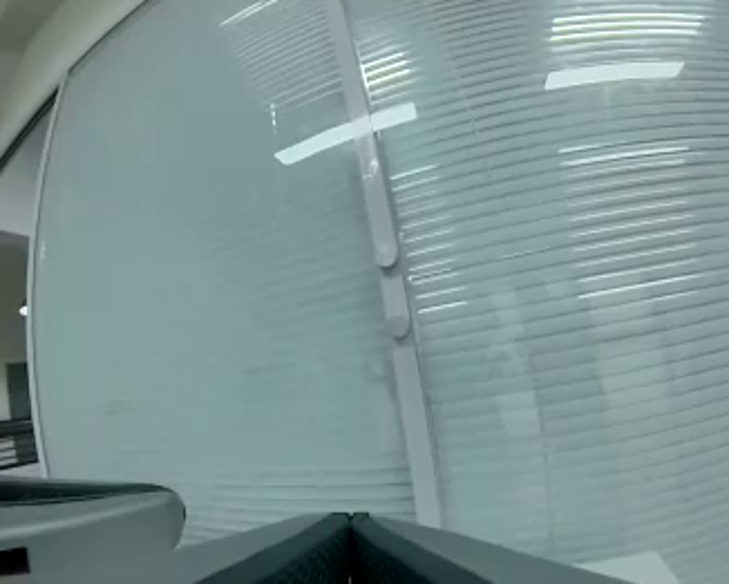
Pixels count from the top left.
Input: depth of pixel column 264, row 381
Output: 51.7 cm.
Input: Estimate the true distance between pixel column 188, row 448 and pixel column 638, row 542.
Output: 75.9 cm.
Input: I want the depth gap: how far behind pixel column 638, row 542 is pixel column 428, row 88?
Output: 19.8 cm.
Input: Pick the nearer of pixel column 660, row 229 and pixel column 188, row 448.
Output: Pixel column 660, row 229.
Input: the depth at pixel column 578, row 68?
Output: 45.2 cm.
